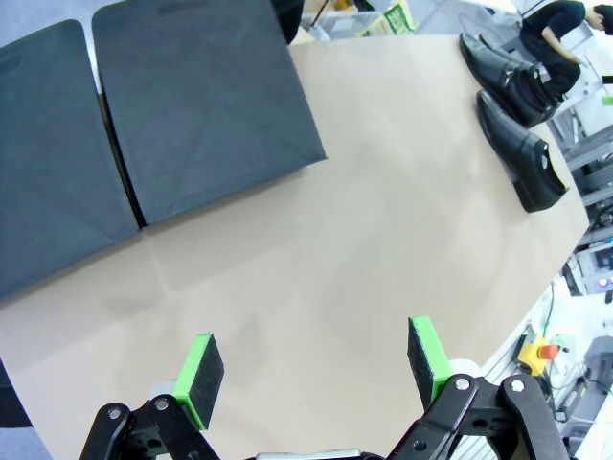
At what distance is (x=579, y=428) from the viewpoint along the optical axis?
642mm

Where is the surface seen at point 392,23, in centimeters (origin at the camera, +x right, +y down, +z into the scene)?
(45.3, -115.9, 161.2)

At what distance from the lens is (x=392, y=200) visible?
0.491m

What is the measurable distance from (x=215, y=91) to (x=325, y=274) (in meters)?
0.248

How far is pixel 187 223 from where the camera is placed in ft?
1.243

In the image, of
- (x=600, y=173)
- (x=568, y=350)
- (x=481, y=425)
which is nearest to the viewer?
(x=481, y=425)

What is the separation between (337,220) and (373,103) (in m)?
0.216

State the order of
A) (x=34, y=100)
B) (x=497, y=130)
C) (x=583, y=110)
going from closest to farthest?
1. (x=34, y=100)
2. (x=497, y=130)
3. (x=583, y=110)

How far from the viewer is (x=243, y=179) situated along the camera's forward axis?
34.9 centimetres

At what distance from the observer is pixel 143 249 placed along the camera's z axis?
354 mm

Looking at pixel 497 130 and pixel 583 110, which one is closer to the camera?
pixel 497 130

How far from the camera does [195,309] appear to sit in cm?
36.1

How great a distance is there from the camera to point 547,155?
0.557 metres

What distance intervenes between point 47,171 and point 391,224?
1.401 ft

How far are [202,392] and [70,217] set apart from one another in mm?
255

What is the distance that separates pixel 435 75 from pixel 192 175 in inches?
20.93

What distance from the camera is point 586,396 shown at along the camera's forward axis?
2.462 ft

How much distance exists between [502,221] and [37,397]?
0.755 m

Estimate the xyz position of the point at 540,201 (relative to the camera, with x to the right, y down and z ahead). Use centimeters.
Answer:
(45.4, -6.8, 57.5)

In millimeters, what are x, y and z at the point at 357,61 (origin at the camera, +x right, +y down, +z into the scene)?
(83, -297, 538)

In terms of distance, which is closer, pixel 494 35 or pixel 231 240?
pixel 231 240

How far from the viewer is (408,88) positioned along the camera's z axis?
0.567 metres

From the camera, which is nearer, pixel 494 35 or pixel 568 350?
pixel 568 350
